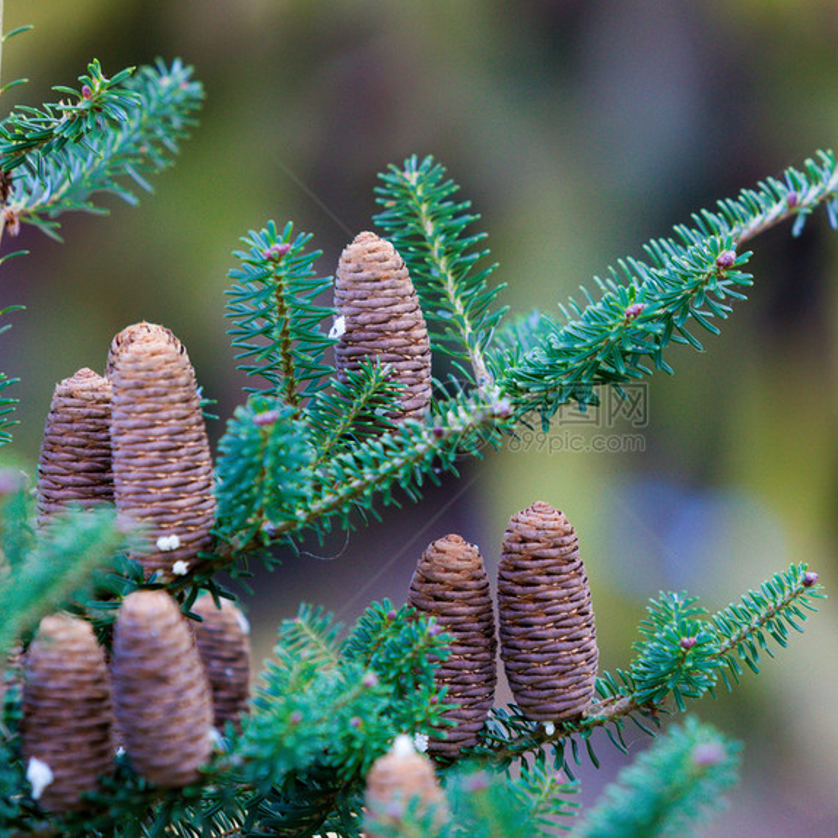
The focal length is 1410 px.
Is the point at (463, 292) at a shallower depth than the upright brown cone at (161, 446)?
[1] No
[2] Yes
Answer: [1]
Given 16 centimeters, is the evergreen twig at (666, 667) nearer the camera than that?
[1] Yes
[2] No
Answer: [2]
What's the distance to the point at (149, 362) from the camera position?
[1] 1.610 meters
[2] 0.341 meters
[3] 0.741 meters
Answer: [2]
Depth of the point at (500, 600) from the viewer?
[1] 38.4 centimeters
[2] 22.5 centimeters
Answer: [1]
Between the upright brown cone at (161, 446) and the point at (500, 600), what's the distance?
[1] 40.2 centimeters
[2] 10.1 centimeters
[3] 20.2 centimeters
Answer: [2]
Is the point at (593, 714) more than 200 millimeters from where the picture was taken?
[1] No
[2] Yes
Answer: [2]
